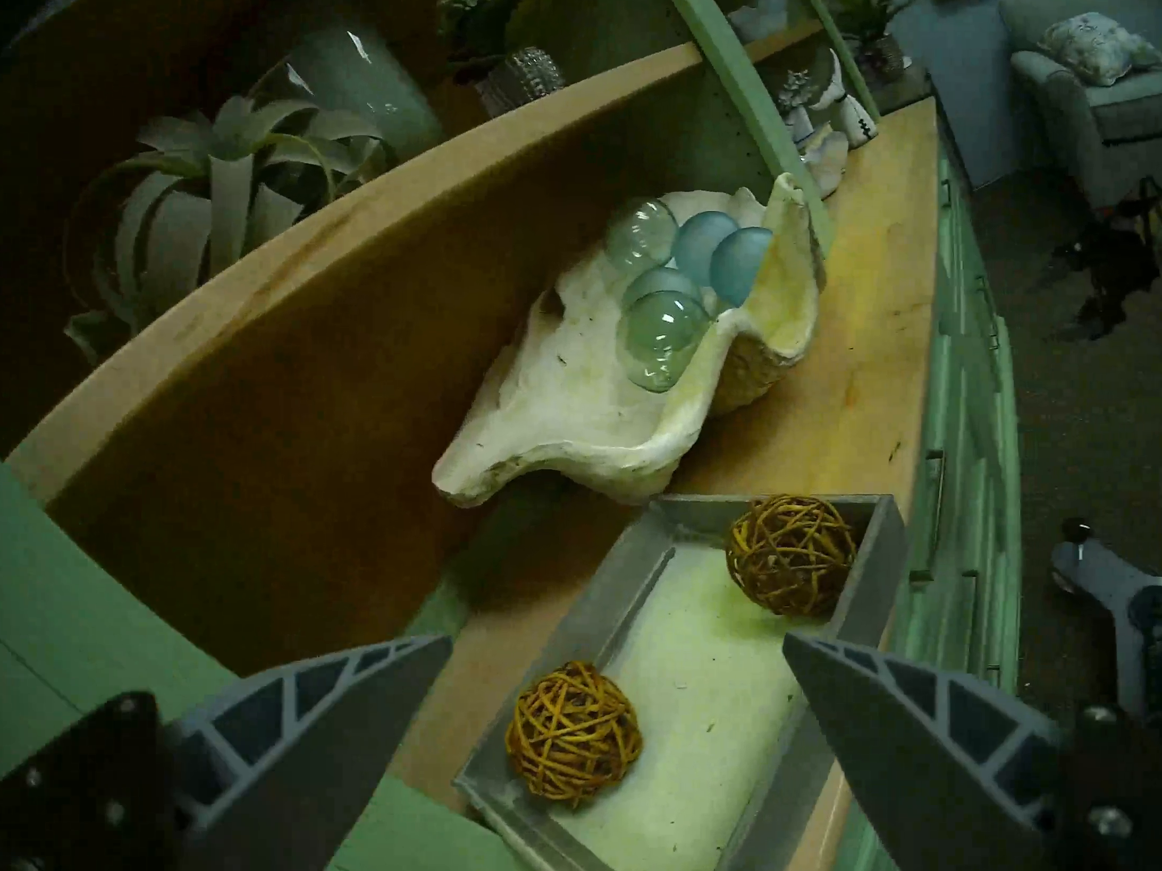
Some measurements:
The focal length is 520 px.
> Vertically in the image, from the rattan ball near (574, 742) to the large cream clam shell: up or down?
up
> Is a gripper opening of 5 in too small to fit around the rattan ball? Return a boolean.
false
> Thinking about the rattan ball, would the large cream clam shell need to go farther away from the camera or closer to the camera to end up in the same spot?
closer
